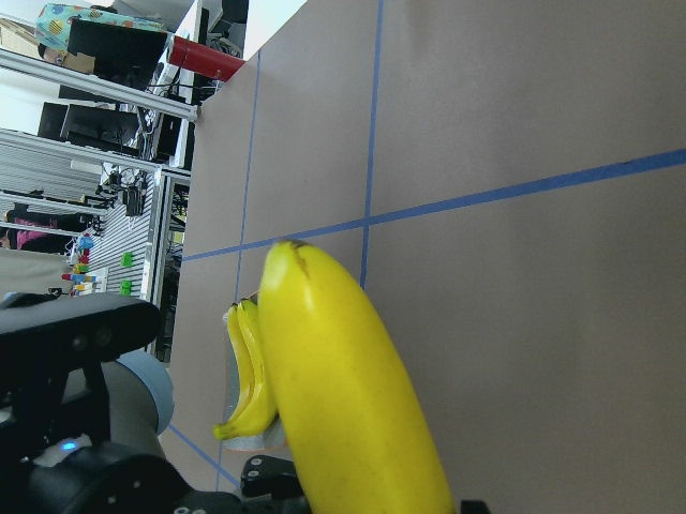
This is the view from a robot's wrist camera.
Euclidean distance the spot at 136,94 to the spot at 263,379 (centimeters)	86.8
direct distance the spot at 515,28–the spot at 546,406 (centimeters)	32.4
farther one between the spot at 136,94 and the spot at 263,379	spot at 136,94
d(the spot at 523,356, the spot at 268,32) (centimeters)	108.5
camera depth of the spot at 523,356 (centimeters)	39.2
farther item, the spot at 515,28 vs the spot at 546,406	spot at 515,28
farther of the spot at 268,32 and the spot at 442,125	spot at 268,32
